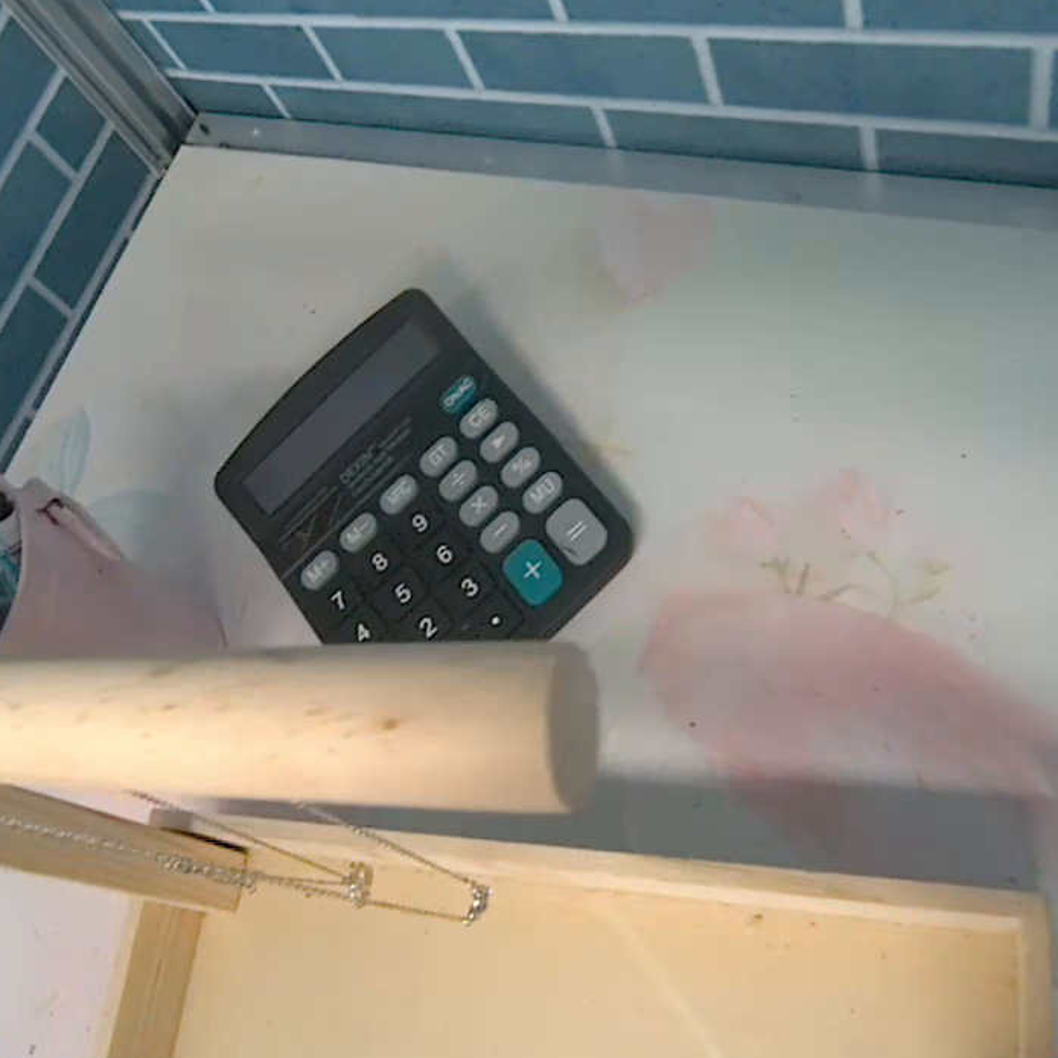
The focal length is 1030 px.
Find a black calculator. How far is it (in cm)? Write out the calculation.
Location: (423, 516)
Edge pixels: (308, 617), (529, 410)
Size in pixels = sqrt((529 - 308)^2 + (617 - 410)^2) = 303 px
Actual size ≈ 11.8 cm
Distance from the camera = focal length * actual size / size in pixels = 1030 * 11.8 / 303 = 40.1 cm
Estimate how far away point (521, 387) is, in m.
0.438
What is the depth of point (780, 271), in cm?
40.8
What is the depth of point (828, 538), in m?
0.364
